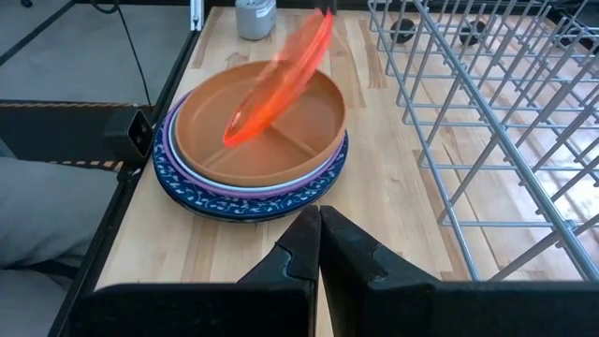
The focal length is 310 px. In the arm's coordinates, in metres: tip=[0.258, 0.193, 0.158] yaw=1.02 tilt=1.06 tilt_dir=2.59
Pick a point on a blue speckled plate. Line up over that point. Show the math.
Blue speckled plate: pixel (227, 209)
Where the gripper would land: (312, 332)
Error right in the image ~ -0.075 m
Error up in the image ~ 0.094 m
Image right, in the arm's axes = (cos(yaw), sin(yaw)) = (cos(1.02), sin(1.02)) = (0.523, 0.852)
Image up, in the arm's axes = (-sin(yaw), cos(yaw)) = (-0.852, 0.523)
Move = error right * image right + error up * image up = -0.075 * (0.523, 0.852) + 0.094 * (-0.852, 0.523) = (-0.119, -0.015) m
Goal = tip + move = (0.258, 0.193) + (-0.119, -0.015) = (0.139, 0.178) m
Distance to move = sqrt((-0.119)**2 + (-0.015)**2) = 0.120 m
Lined up before the move (within 0.02 m)? 0.120 >= 0.02, so no
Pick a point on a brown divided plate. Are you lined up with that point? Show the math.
Brown divided plate: pixel (275, 158)
Where the gripper would land: (312, 332)
Error right in the image ~ -0.034 m
Error up in the image ~ 0.147 m
Image right, in the arm's axes = (cos(yaw), sin(yaw)) = (cos(1.02), sin(1.02)) = (0.523, 0.852)
Image up, in the arm's axes = (-sin(yaw), cos(yaw)) = (-0.852, 0.523)
Move = error right * image right + error up * image up = -0.034 * (0.523, 0.852) + 0.147 * (-0.852, 0.523) = (-0.143, 0.048) m
Goal = tip + move = (0.258, 0.193) + (-0.143, 0.048) = (0.115, 0.241) m
Distance to move = sqrt((-0.143)**2 + 0.048**2) = 0.151 m
Lined up (within 0.02 m)? 0.151 >= 0.02, so no
